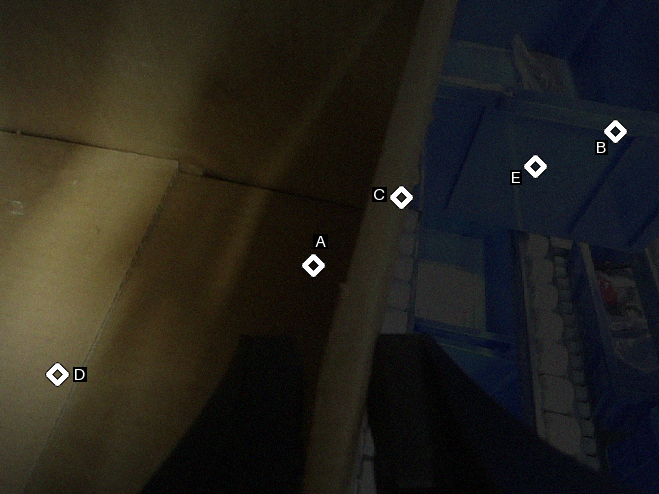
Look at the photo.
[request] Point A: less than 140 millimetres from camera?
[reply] no
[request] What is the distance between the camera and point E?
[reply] roughly 491 millimetres
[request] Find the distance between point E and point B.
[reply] roughly 73 millimetres
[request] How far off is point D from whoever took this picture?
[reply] roughly 273 millimetres
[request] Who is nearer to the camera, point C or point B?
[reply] point C
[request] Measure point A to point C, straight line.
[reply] roughly 204 millimetres
